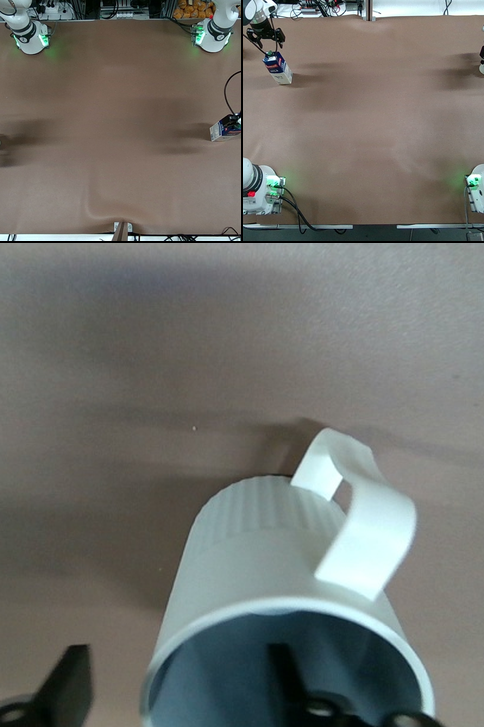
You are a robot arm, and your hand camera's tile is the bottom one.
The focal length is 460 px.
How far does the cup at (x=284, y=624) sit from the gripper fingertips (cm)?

6.4 cm.

